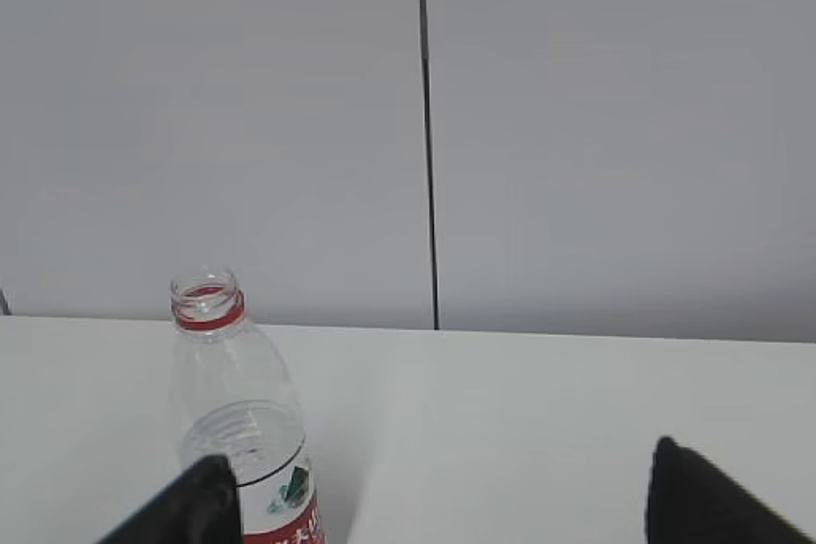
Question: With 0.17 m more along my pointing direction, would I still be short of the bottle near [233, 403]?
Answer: Yep.

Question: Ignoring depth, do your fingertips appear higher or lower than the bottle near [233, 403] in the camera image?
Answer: Lower.

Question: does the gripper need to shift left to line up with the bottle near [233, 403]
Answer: Yep.

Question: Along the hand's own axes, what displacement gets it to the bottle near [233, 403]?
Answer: 0.095 m to the left, then 0.108 m down, then 0.224 m forward.

